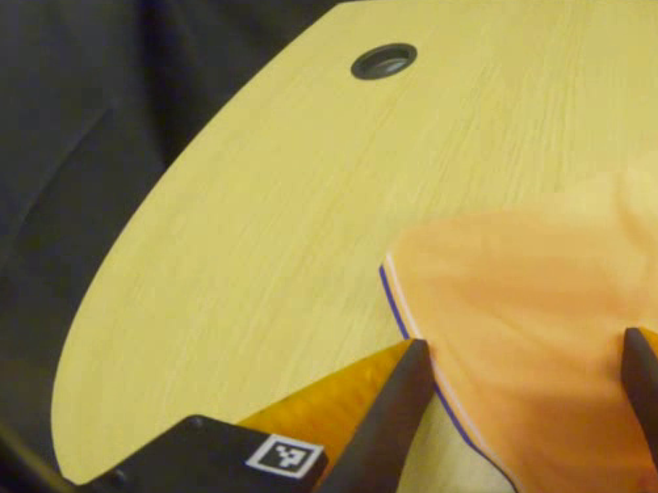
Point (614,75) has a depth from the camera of 0.214 m.
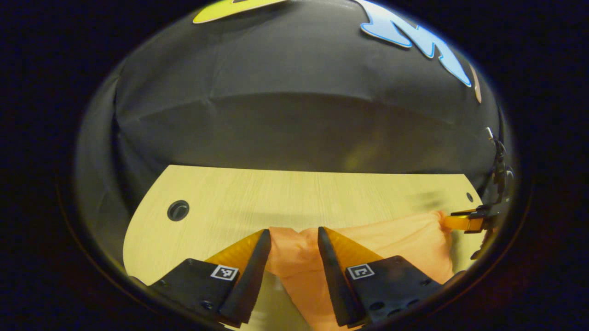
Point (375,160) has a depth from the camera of 0.319 m.
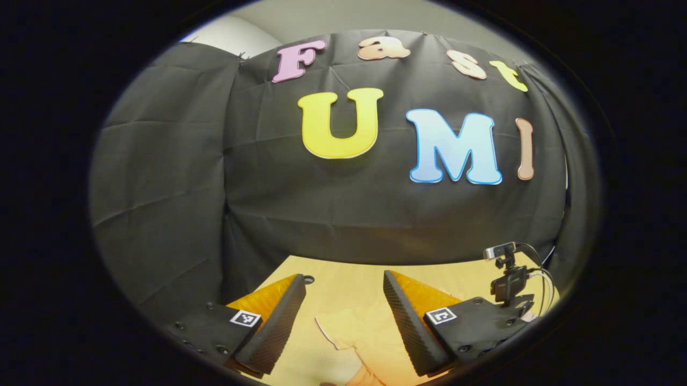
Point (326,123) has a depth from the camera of 0.703 m.
